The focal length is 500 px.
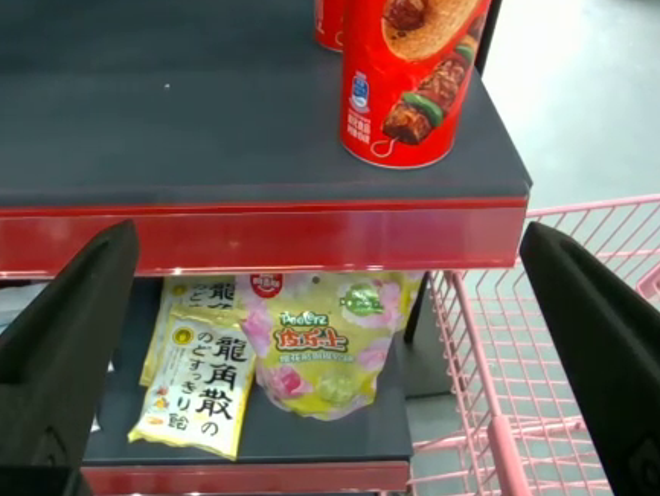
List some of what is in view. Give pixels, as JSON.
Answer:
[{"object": "pink cart", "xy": [473, 380]}]

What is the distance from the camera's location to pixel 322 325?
52.4 cm

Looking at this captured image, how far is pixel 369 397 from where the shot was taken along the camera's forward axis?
61.1 centimetres

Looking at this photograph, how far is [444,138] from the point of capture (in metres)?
0.278

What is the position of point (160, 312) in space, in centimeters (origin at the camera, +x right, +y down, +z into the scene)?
(-23.6, 8.9, 67.1)

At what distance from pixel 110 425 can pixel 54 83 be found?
0.418m

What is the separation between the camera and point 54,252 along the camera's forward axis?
266mm

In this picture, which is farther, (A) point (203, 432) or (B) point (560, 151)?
(B) point (560, 151)

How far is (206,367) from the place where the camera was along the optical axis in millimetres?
619

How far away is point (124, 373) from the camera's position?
0.624 meters

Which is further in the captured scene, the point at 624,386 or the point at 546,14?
the point at 546,14

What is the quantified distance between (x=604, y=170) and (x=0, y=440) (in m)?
1.887

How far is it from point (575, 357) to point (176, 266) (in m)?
0.218

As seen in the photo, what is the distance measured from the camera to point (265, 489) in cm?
60.0

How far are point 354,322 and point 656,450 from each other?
1.445 feet

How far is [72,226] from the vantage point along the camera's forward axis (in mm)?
262

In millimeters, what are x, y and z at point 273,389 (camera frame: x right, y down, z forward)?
(-69, 172, 596)

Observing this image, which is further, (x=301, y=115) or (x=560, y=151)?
(x=560, y=151)
